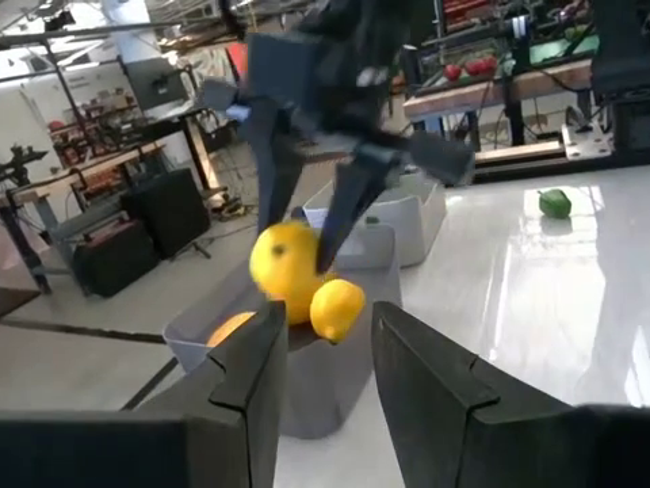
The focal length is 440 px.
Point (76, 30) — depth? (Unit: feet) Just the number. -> 12.6
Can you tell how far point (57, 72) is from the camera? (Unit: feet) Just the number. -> 12.5
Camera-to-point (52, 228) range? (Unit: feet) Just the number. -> 10.0
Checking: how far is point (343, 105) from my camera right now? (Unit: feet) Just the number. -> 0.8
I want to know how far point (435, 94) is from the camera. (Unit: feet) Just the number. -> 5.5
